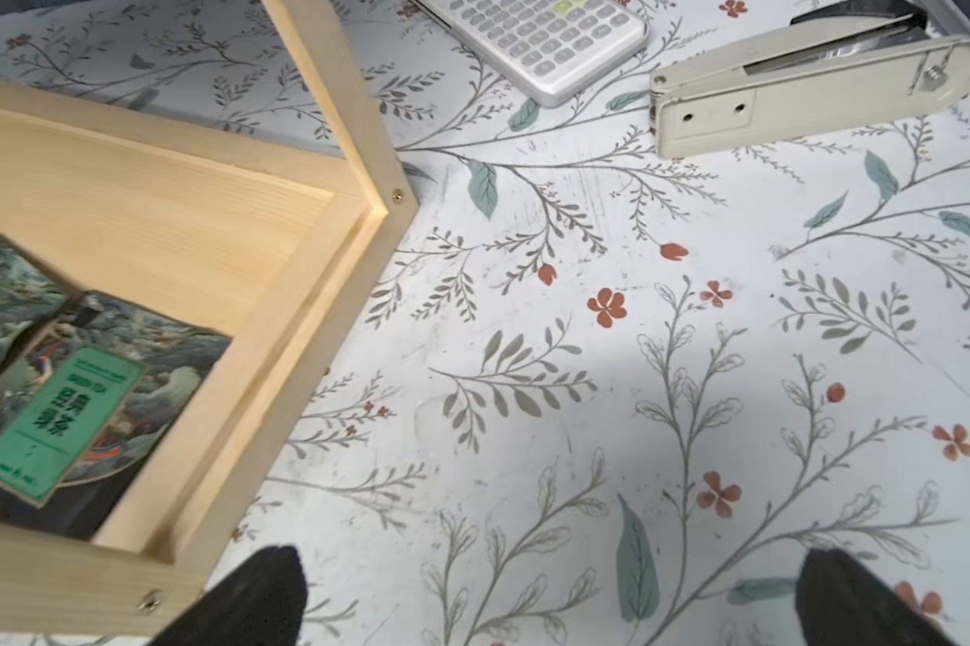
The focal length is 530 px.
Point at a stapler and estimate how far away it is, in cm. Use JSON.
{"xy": [855, 67], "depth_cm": 25.6}
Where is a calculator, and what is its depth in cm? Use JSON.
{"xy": [523, 14], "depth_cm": 32.5}
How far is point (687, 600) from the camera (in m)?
0.168
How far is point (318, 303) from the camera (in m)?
0.222
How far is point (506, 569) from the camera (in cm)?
17.8
